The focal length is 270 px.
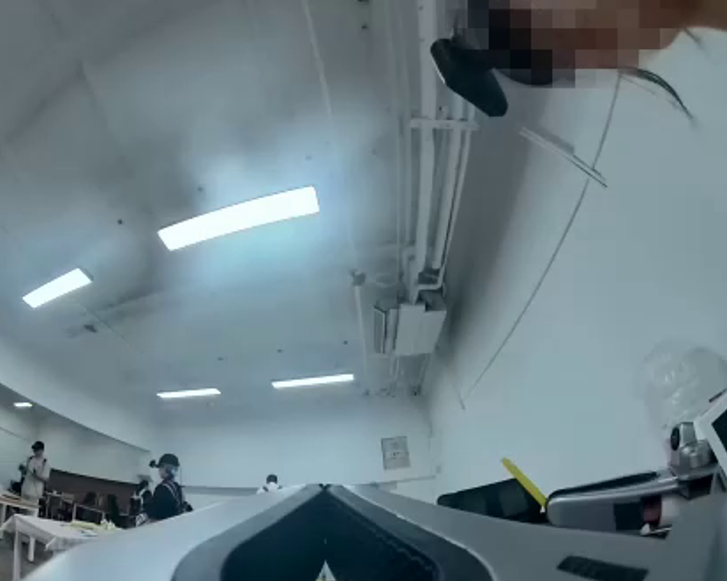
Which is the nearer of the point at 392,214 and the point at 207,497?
the point at 392,214

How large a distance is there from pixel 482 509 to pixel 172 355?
4857 millimetres

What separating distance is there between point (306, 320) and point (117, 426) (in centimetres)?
445.1

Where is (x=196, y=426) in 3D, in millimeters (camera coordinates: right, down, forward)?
(-3576, 2797, 4500)

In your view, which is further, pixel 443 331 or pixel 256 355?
pixel 256 355

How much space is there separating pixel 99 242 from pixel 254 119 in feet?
7.719

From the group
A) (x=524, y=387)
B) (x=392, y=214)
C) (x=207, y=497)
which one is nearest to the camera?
(x=524, y=387)

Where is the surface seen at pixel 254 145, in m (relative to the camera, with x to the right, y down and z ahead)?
(-0.909, -1.316, 2.185)

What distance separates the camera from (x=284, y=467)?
13.211 ft

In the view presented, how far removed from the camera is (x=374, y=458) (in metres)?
4.119

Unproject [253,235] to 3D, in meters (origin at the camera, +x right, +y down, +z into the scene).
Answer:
(-1.166, -0.624, 2.760)

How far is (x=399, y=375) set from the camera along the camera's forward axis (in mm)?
4553

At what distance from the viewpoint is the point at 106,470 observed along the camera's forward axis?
11.853 feet

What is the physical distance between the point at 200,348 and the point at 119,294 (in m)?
1.523

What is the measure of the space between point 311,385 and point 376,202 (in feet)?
11.714

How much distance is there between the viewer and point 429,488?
3.721m

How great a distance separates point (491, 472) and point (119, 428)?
6.282 meters

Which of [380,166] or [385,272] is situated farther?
[385,272]

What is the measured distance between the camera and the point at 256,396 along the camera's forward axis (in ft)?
16.203

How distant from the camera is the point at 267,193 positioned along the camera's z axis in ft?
8.199

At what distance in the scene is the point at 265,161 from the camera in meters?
2.296

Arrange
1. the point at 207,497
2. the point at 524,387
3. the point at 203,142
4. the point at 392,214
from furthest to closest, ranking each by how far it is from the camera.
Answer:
1. the point at 207,497
2. the point at 392,214
3. the point at 203,142
4. the point at 524,387

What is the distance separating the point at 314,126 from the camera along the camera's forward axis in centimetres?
216.9
